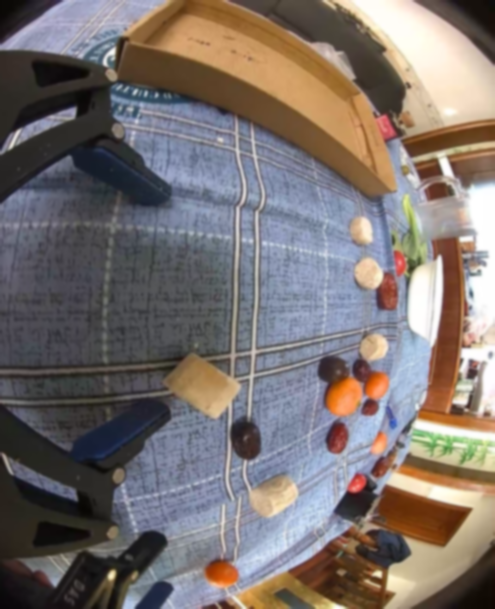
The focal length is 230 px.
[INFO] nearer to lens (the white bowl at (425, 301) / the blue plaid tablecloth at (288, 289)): The blue plaid tablecloth
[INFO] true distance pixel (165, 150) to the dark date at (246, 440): 18 cm
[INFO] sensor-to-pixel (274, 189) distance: 15 cm
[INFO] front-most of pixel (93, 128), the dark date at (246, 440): Pixel (93, 128)
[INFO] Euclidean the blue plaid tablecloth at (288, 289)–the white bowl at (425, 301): 26 cm
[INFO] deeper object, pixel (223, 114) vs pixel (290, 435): Pixel (290, 435)
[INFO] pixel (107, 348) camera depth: 10 cm
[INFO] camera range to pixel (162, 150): 11 cm
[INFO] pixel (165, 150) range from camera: 11 cm
